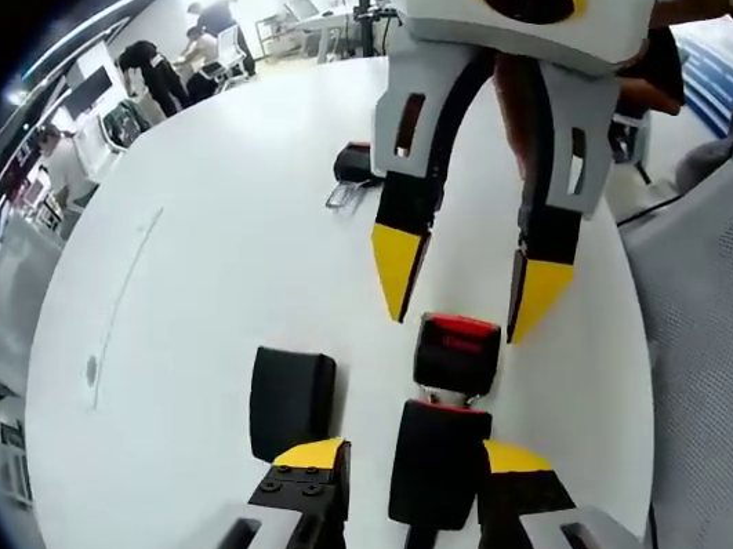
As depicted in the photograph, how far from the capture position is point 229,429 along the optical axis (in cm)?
18.2

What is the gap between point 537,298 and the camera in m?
0.113

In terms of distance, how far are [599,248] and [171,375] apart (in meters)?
0.403

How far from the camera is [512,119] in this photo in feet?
0.379

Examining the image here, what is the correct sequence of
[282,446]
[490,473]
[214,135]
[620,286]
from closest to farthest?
[490,473], [282,446], [620,286], [214,135]

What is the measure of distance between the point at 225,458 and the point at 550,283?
0.240m

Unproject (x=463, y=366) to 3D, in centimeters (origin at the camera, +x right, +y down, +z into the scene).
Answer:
(5.3, 5.1, 15.1)

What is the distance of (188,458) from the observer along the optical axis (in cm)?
17.3

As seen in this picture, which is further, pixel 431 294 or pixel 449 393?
pixel 431 294

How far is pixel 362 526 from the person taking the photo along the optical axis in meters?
0.135

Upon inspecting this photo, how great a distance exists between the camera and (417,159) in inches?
4.30

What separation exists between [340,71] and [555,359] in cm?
58.4

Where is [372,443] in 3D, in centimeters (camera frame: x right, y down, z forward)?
(0.1, 10.6, 16.3)

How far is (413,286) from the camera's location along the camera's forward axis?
0.462 ft

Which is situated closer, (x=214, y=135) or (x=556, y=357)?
(x=556, y=357)

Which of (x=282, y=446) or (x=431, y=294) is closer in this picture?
(x=282, y=446)

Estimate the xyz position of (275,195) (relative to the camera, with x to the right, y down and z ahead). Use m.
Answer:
(-0.098, -0.084, 0.292)

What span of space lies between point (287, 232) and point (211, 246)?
3.61 inches

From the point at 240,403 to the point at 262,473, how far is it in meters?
0.055

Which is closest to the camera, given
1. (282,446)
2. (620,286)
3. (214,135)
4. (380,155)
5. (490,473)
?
(490,473)

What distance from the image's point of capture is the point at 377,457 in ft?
0.517

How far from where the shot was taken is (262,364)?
16.9 cm

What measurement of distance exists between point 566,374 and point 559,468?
67 mm
